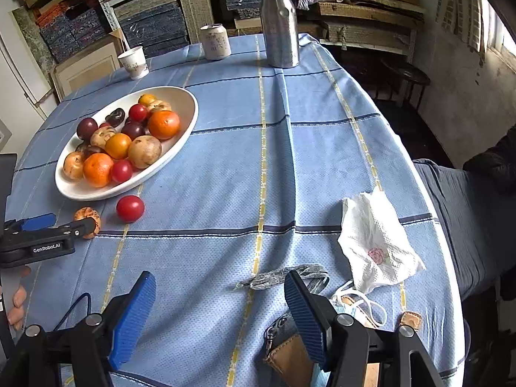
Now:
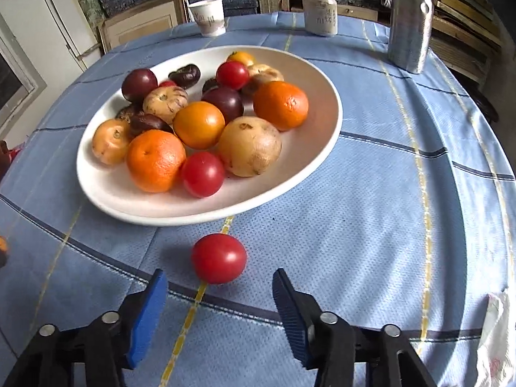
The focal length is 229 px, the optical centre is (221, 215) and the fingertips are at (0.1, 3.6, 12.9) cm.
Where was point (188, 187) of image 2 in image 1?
[115, 179]
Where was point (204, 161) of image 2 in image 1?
[120, 164]
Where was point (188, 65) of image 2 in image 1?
[116, 109]
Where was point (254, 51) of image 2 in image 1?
[155, 91]
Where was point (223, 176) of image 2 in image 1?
[131, 169]
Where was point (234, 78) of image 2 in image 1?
[137, 115]
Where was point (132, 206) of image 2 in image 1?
[90, 195]
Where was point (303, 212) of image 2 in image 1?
[177, 179]
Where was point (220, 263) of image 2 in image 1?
[129, 210]
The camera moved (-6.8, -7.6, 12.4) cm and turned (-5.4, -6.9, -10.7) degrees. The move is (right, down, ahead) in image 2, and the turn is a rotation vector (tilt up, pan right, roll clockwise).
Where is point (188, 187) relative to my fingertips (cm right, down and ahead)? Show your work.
Match in image 1: (115, 179)
Lens distortion: too large to triangulate
Depth ≈ 15.5 cm
Right of the camera = (x - centre x) × depth / focal length = (188 - 221) × 15.5 / 229 = -2.2 cm
Down from the camera = (y - centre y) × depth / focal length = (187 - 215) × 15.5 / 229 = -1.9 cm
Offset = (right, down, depth) - fingertips = (-2.2, -1.9, 15.5) - (0.1, 3.6, 12.9) = (-2.3, -5.5, 2.6) cm
If I closed now, would that point be between the fingertips? no
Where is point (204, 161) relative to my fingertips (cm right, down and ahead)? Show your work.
Match in image 1: (120, 164)
Lens distortion: too large to triangulate
Depth ≈ 14.9 cm
Right of the camera = (x - centre x) × depth / focal length = (204 - 221) × 14.9 / 229 = -1.1 cm
Down from the camera = (y - centre y) × depth / focal length = (161 - 215) × 14.9 / 229 = -3.5 cm
Offset = (right, down, depth) - fingertips = (-1.1, -3.5, 14.9) - (0.1, 3.6, 12.9) = (-1.2, -7.1, 2.0) cm
If I closed now, would that point be between the fingertips? no
